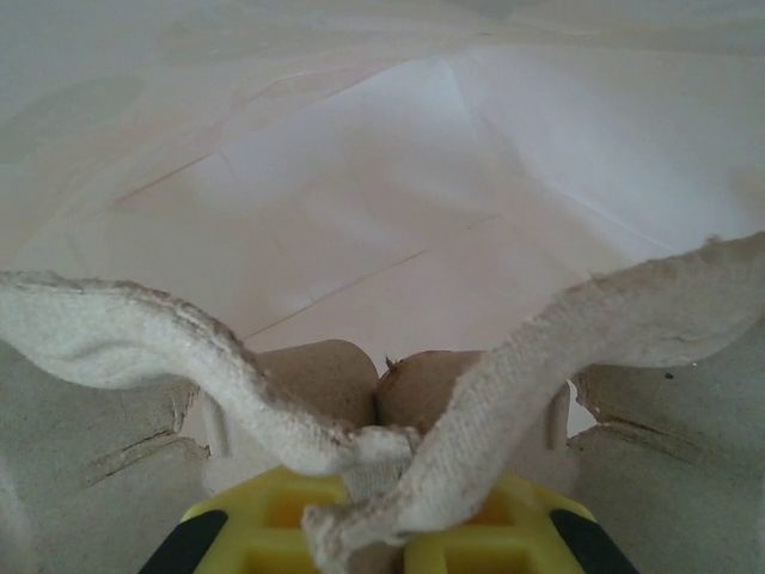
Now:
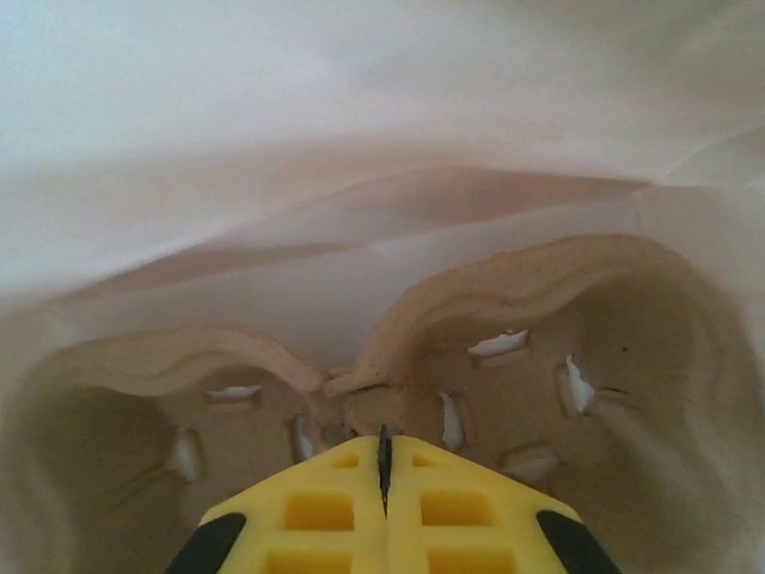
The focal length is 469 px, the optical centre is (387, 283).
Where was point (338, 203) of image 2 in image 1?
[360, 323]
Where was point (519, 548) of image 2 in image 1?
on the gripper
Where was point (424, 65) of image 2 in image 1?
[413, 262]
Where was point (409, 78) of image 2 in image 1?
[405, 267]
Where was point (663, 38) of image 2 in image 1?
[531, 265]
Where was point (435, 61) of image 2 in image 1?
[419, 261]
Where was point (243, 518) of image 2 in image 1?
on the gripper
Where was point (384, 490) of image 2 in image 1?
on the gripper
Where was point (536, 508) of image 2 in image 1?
on the gripper
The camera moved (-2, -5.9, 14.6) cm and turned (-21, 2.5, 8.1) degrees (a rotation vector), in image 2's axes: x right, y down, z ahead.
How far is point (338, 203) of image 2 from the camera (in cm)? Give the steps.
In image 1: (360, 323)
Lens distortion: small
Without the rotation = (360, 323) rotated by (21, -2.5, -8.1) degrees = (331, 153)
Shift in y = 153 - 203 = -50 px
Pixels from centre = 153 - 283 = -130 px
Depth = (focal length * move down - pixels from centre * move ahead) / shift = (469 * (-5.9) - (-130) * 14.6) / (-50) = (-2767.1 - (-1898)) / (-50) = -869.1 / (-50) = 17.4 cm
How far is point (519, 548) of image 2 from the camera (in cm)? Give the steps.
In image 1: it moves with the camera, so can't triangulate
Depth: about 5.6 cm
